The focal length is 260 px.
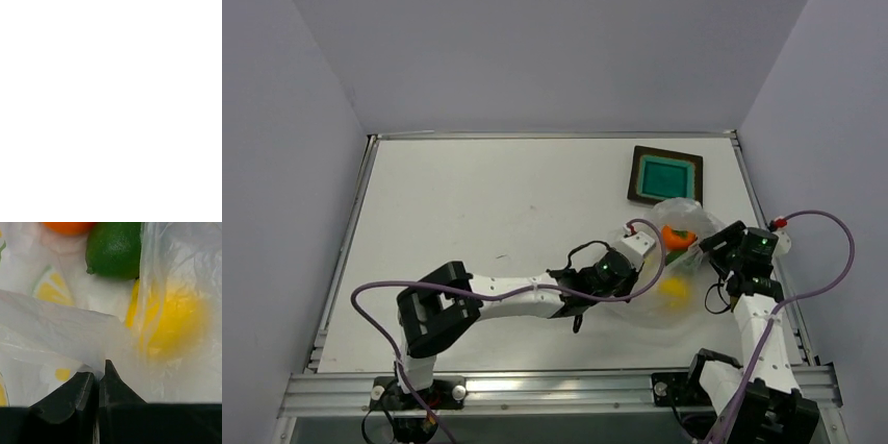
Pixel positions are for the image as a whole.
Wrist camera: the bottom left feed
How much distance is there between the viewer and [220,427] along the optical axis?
0.03 m

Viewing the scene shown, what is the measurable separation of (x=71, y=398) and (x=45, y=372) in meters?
0.15

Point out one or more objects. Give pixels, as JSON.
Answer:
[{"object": "plastic bag", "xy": [21, 314]}]

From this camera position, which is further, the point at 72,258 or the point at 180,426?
the point at 72,258

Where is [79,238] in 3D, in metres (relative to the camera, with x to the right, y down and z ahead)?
(-0.035, -0.104, 0.279)

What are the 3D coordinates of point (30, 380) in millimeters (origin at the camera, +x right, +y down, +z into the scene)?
(-74, 44, 232)

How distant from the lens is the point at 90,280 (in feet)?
0.90

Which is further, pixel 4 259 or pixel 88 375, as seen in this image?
pixel 4 259

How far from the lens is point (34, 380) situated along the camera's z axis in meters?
0.23

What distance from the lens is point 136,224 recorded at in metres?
0.24

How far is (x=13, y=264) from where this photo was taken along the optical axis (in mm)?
263

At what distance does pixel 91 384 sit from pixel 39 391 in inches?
5.60

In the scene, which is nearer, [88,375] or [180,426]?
[180,426]

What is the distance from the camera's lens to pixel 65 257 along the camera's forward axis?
0.28m

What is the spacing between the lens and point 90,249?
0.827 ft

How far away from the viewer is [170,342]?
25.8 cm

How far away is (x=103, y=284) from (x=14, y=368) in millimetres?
124

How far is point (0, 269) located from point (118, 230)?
0.13m
